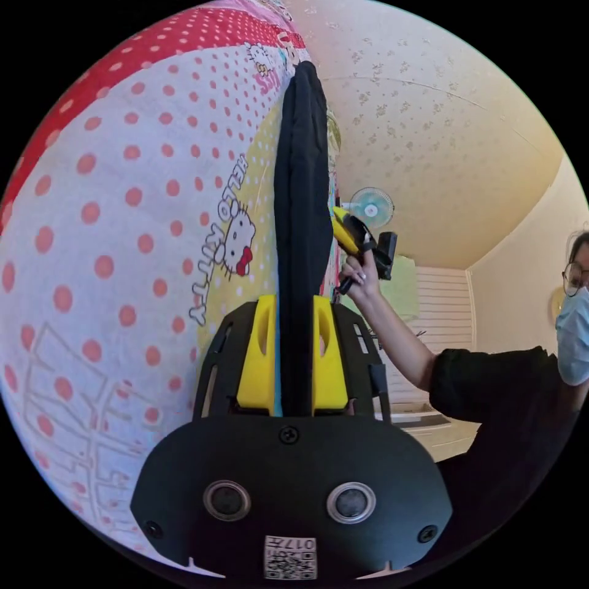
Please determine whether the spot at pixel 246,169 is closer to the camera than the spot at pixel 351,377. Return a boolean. false
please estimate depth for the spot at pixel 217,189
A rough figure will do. 99mm, roughly.
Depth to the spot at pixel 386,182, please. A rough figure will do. The depth is 947mm.
